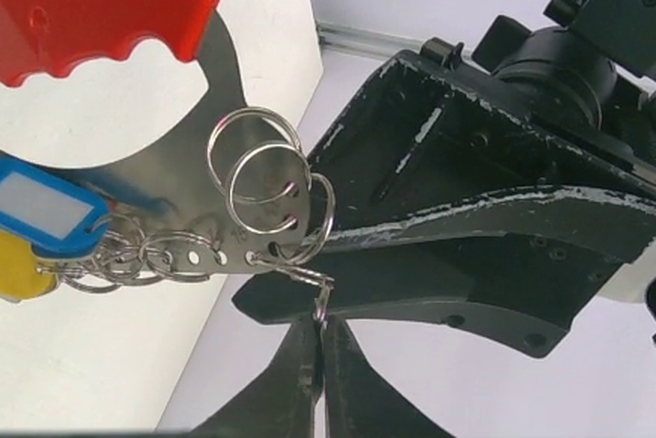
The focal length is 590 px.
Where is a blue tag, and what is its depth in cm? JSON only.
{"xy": [57, 214], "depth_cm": 15.5}
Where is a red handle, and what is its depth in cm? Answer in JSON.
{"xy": [68, 11], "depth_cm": 16.2}
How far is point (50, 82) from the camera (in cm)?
43.1
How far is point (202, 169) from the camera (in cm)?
15.4
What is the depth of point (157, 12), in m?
0.150
